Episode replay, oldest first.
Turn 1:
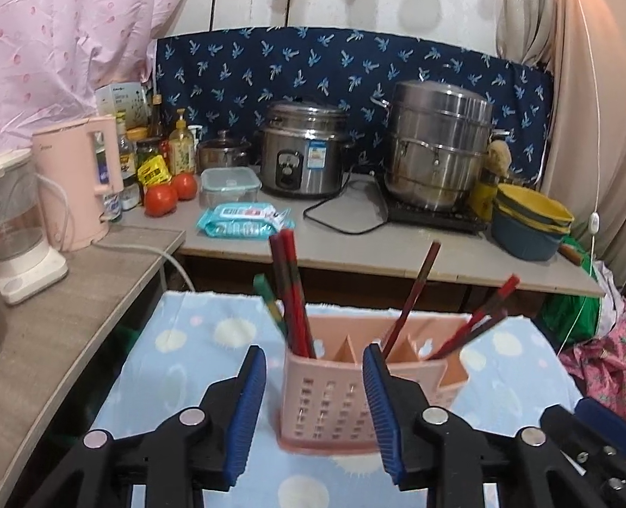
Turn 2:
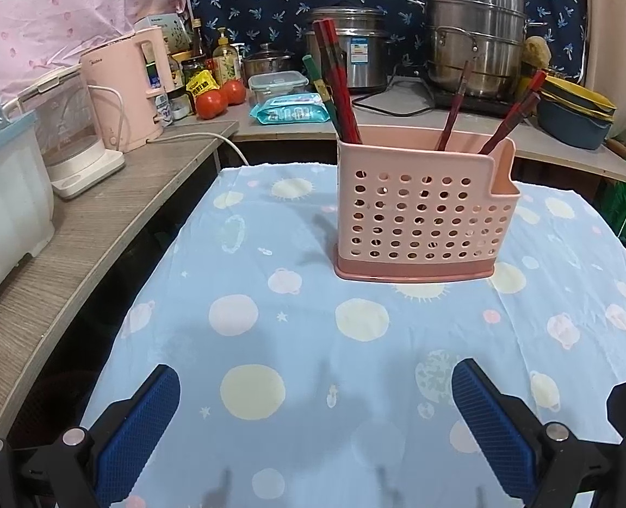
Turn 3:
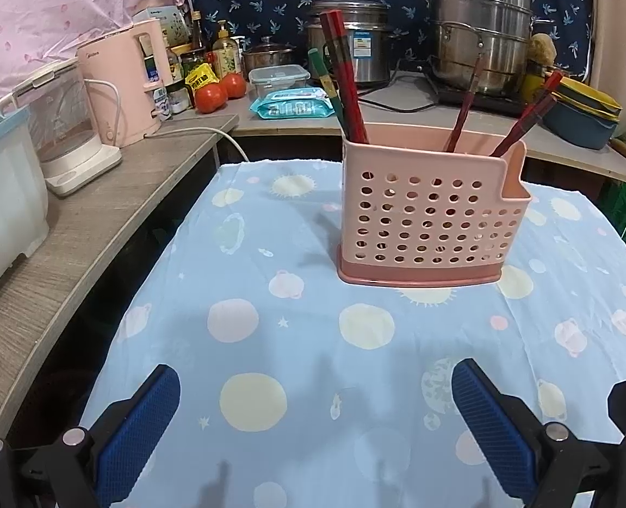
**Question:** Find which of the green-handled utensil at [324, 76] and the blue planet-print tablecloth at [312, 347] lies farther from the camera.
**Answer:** the blue planet-print tablecloth

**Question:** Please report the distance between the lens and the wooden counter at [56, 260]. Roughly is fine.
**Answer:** around 312 mm

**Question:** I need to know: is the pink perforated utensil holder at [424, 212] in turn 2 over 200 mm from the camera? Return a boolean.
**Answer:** true

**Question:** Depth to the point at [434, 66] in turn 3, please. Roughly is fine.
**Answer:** around 758 mm

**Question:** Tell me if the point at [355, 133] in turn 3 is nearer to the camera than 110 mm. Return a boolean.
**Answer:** false

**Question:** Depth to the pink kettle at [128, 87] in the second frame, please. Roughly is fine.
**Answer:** around 525 mm

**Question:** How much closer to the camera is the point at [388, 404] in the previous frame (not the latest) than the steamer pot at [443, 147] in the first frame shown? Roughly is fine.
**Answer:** 492 mm

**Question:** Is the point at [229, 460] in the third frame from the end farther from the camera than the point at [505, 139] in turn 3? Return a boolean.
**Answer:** false

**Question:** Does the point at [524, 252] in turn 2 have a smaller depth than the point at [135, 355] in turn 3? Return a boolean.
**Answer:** false

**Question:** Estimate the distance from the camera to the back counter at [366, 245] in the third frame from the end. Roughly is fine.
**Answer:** around 711 mm

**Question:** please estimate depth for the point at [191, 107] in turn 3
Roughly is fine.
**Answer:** around 807 mm

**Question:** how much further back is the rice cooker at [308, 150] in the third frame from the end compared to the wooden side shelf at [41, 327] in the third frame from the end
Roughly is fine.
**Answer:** around 488 mm

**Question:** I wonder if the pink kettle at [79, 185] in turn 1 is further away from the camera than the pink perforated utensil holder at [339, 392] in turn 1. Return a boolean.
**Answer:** true

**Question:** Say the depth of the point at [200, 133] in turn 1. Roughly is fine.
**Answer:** around 1144 mm

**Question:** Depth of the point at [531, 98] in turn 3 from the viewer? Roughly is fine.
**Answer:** around 758 mm

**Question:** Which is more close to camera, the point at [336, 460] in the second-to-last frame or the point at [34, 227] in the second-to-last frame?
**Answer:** the point at [336, 460] in the second-to-last frame

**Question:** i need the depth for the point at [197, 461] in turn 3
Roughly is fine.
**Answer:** around 200 mm

